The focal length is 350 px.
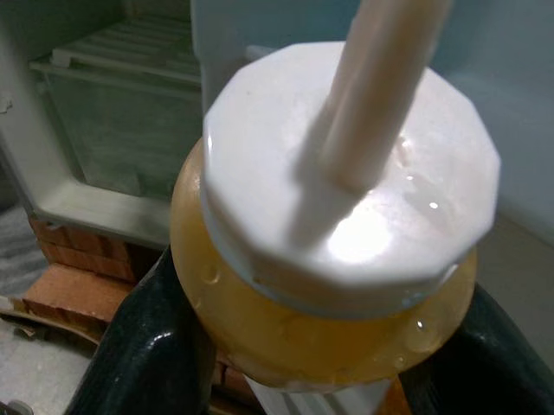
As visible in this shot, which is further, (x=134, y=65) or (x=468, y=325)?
(x=134, y=65)

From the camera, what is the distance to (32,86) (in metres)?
0.524

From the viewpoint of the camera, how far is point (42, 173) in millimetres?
583

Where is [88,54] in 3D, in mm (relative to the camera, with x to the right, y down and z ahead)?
(-267, -212, 502)

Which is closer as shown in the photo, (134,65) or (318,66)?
(318,66)

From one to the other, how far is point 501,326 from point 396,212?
0.030 m

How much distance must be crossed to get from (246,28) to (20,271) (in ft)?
2.698

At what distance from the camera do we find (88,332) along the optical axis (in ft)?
2.108

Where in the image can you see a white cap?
(346, 181)

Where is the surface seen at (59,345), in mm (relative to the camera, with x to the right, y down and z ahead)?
(-406, 267, 658)

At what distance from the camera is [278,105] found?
2.26 inches

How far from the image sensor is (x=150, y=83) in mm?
480

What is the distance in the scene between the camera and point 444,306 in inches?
2.42

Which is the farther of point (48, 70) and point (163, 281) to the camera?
point (48, 70)

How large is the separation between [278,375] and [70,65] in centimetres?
57.4

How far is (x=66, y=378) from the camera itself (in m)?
0.618

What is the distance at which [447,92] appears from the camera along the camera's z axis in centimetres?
6.3

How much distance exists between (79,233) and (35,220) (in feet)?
0.274
